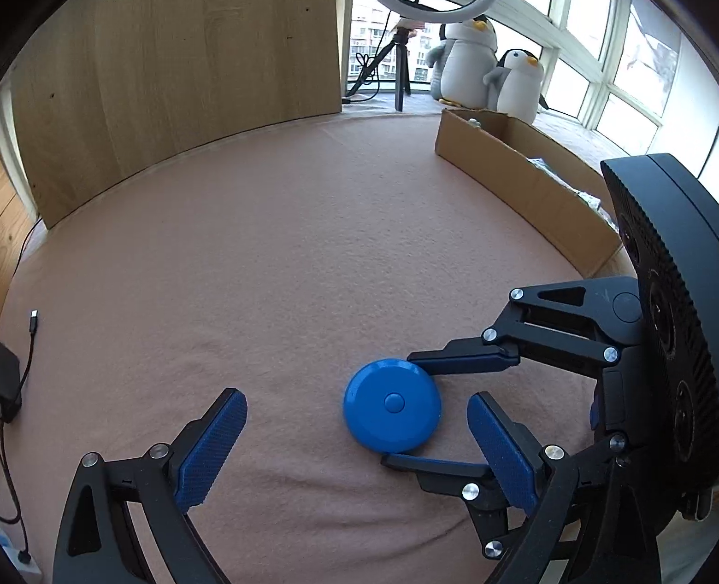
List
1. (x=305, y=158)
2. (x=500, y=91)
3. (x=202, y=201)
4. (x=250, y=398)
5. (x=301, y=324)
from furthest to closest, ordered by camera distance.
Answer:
(x=500, y=91)
(x=305, y=158)
(x=202, y=201)
(x=301, y=324)
(x=250, y=398)

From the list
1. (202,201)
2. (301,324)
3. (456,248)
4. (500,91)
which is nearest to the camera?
(301,324)

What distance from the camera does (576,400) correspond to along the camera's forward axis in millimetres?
146

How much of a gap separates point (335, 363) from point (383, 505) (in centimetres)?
8.4

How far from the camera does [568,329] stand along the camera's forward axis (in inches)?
4.56

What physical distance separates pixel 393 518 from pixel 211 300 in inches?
6.90

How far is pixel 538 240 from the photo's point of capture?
0.810 feet

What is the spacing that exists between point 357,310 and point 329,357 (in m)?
0.04

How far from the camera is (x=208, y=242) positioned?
21.2 centimetres

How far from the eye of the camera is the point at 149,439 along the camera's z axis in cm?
11.5

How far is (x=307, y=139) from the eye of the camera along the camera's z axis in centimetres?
34.3

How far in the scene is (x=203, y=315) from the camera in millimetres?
170

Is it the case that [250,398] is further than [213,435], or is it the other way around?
[250,398]

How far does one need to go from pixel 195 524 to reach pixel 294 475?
6.7cm

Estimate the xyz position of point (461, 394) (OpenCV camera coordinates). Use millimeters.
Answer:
(59, 59, 150)

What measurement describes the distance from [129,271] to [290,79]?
0.37 m

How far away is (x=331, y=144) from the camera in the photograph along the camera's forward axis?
33.2 cm

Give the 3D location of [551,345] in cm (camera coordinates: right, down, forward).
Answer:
(8.7, 2.3, 10.5)

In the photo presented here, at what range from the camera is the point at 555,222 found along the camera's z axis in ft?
0.76

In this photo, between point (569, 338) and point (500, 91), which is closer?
point (569, 338)

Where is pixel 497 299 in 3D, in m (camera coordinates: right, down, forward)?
(0.103, 0.005, 0.195)

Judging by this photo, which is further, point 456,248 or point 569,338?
point 456,248

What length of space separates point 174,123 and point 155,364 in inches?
14.40
